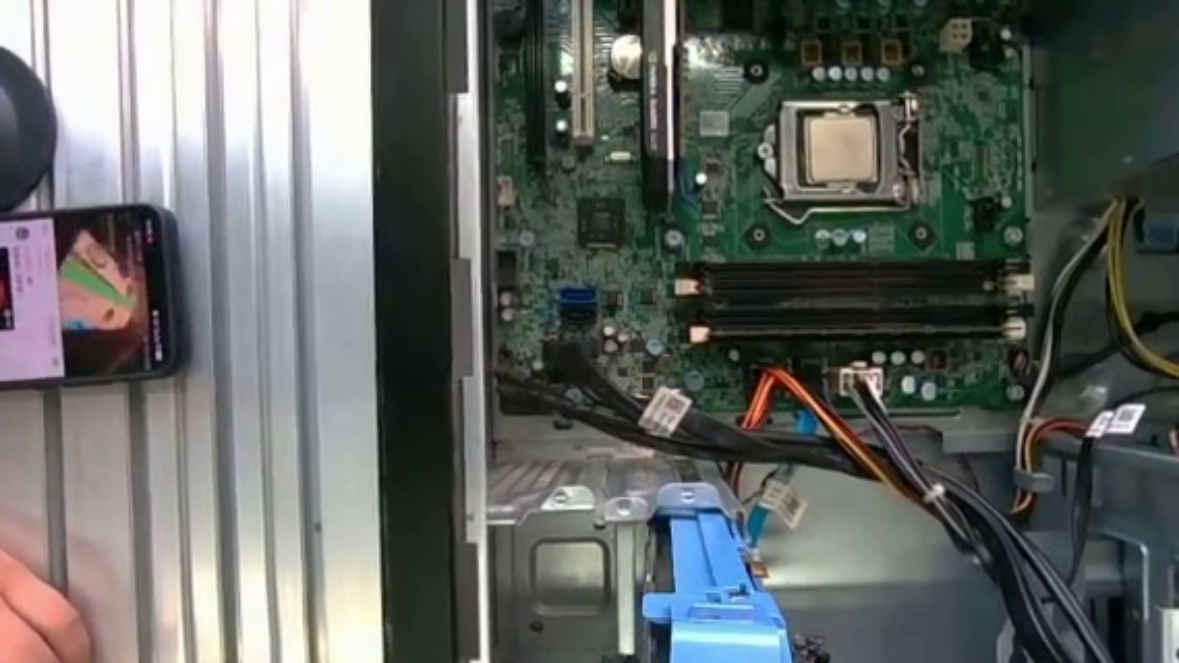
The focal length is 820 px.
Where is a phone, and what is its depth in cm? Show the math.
Pixel: (90, 313)
Edges: (84, 211), (91, 383)
Apparent span = sqrt((91 - 84)^2 + (383 - 211)^2) = 172 px
Physical span ≈ 7.8 cm
Distance = focal length * physical span / apparent span = 820 * 7.8 / 172 = 37.2 cm
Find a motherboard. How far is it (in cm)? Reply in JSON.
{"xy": [757, 92], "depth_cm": 37.2}
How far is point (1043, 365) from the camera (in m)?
0.370
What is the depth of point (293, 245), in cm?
38.2
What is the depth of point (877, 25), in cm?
37.4
